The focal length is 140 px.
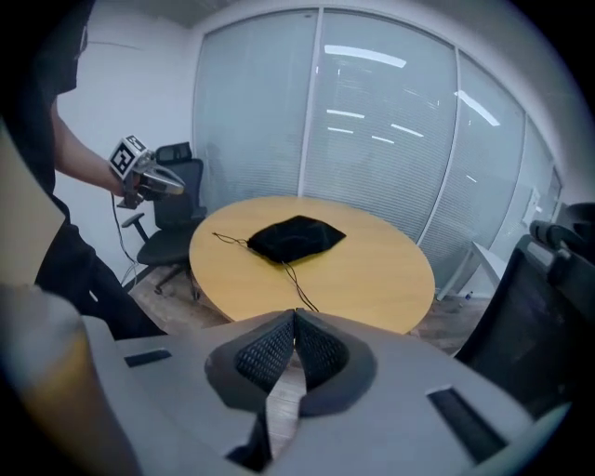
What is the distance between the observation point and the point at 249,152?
98.8 cm

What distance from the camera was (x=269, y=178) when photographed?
106.9cm

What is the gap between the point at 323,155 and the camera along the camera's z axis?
898mm

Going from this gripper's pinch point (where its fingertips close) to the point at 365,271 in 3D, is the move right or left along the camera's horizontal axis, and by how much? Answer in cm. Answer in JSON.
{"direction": "right", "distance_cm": 20.2}

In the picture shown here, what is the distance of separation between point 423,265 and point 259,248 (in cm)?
58.8

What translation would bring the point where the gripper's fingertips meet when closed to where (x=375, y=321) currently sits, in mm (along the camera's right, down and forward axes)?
(162, 108, 128)

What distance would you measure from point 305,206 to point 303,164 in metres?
0.393

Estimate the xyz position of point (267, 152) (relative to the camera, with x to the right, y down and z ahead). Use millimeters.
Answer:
(-227, -672, 966)

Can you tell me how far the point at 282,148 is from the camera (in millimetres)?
930

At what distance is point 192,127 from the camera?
92.6cm

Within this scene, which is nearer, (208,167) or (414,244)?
(414,244)

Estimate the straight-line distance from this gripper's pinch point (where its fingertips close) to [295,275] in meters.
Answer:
0.224

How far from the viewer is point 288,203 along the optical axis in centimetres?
83.8

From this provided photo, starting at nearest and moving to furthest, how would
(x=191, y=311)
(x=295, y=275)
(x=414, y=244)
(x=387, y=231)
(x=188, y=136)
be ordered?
(x=295, y=275), (x=414, y=244), (x=387, y=231), (x=191, y=311), (x=188, y=136)

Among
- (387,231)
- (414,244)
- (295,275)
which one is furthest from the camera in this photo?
(387,231)

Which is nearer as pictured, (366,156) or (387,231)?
(387,231)

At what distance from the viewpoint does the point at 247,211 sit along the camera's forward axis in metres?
0.652

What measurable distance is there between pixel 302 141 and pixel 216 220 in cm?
80.4

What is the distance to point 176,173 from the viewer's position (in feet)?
2.884

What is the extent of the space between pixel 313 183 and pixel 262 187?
0.426 metres

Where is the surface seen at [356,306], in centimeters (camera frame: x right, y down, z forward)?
(12.5, 13.9, 26.6)

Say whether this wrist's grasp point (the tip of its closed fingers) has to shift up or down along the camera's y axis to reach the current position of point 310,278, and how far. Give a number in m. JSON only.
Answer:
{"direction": "down", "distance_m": 0.038}

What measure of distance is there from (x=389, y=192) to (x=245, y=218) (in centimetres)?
99.7

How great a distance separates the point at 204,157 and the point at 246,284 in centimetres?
139.3

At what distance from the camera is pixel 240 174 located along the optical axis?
1.094m

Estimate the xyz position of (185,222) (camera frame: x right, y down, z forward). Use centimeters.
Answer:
(-95.1, -15.1, 101.2)

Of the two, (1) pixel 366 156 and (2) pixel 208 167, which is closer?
(1) pixel 366 156
